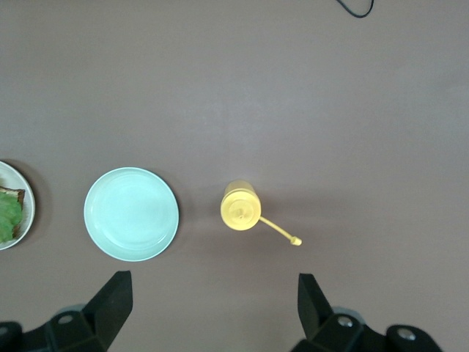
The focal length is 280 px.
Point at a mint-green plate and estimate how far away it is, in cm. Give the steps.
Location: (130, 213)
Opposite edges: (83, 214), (178, 214)
Size in pixels = 178 - 83 = 95 px
Real size ~ 19.8 cm
Depth = focal length * real size / size in pixels = 280 * 19.8 / 95 = 58.4 cm
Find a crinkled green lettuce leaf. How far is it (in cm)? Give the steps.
Location: (10, 208)
Opposite edges: (11, 195), (11, 239)
Size in pixels = 239 - 195 = 44 px
Real size ~ 9.3 cm
Depth = focal length * real size / size in pixels = 280 * 9.3 / 44 = 59.2 cm
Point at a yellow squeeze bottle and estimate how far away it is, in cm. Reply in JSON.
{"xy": [239, 208], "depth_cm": 42.7}
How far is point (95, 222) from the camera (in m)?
0.594
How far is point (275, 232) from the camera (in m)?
0.600
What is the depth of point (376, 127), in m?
0.572
